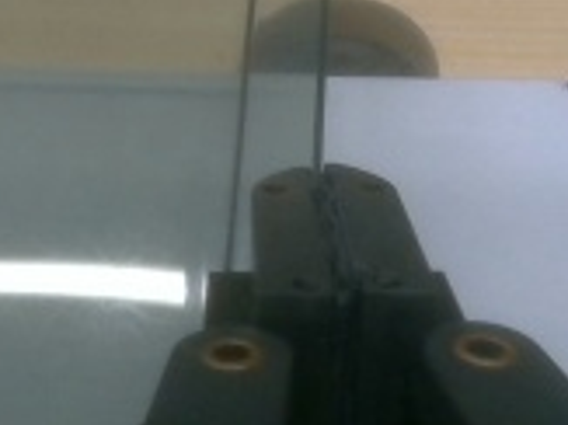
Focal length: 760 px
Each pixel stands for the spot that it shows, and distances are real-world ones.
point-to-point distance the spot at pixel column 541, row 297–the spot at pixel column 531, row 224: 15 mm
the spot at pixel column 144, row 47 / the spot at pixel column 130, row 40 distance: 4 mm
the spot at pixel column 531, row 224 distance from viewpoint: 150 mm
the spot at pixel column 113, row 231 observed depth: 144 mm
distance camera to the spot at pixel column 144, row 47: 170 mm
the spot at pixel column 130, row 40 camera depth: 171 mm
